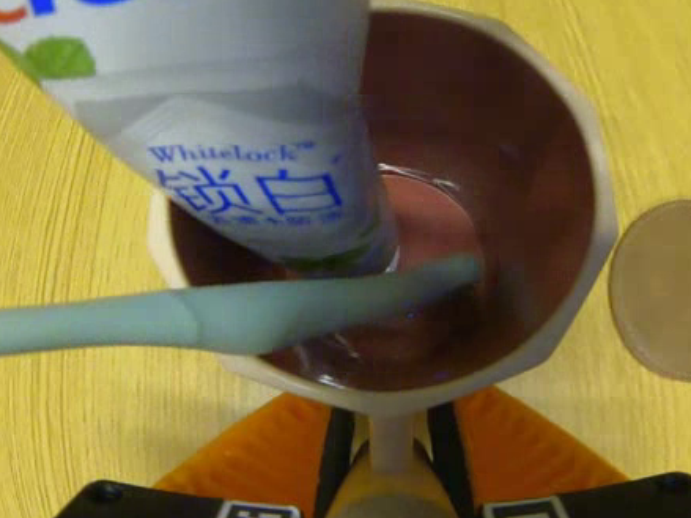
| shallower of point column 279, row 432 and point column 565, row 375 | Point column 279, row 432 |
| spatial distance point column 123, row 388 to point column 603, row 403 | 0.204 m |
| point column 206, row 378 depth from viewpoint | 0.199 m |
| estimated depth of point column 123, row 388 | 0.200 m |
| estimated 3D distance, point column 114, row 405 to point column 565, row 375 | 0.192 m |
